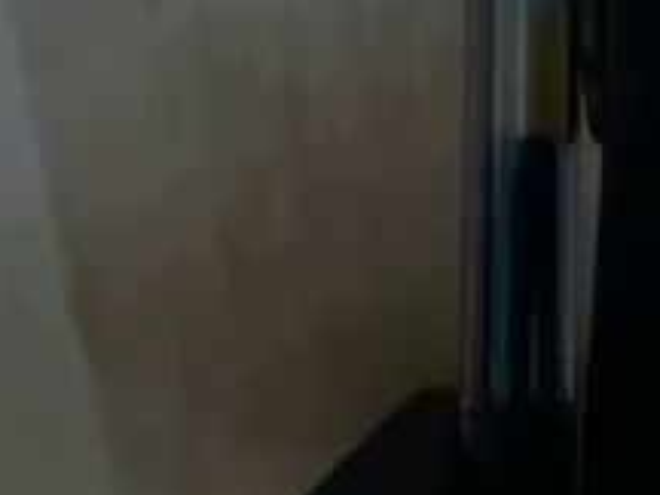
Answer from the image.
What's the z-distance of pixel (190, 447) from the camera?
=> 9.3 cm.
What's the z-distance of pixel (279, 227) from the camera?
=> 9.0 cm.
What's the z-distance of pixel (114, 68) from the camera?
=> 8.8 cm.
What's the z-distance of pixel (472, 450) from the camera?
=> 8.1 cm.
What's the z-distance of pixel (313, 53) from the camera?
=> 8.7 cm.
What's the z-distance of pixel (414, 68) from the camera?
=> 8.7 cm.
